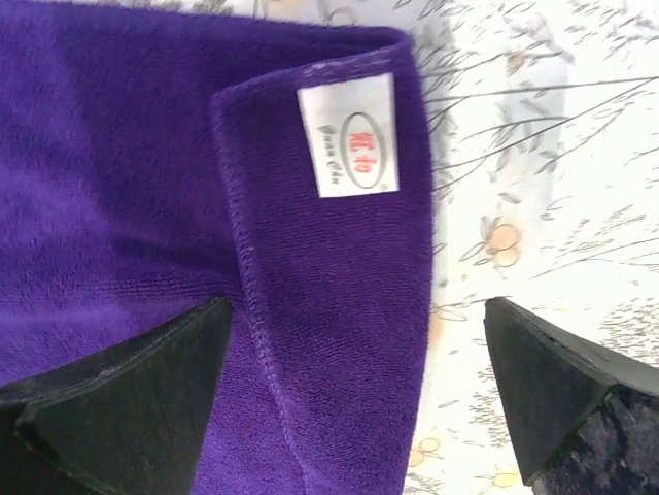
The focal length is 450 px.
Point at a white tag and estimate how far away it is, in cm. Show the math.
Location: (347, 108)
Endpoints: (344, 82), (364, 193)
Apparent span = √((364 - 344)² + (193 - 82)²) = 113 px
True span ≈ 3.2 cm
Depth = focal length · true span / apparent span = 450 · 3.2 / 113 = 12.7 cm
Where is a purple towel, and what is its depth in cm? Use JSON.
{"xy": [119, 201], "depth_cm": 14.0}
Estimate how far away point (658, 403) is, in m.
0.063
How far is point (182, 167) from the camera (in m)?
0.137
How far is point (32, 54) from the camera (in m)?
0.122
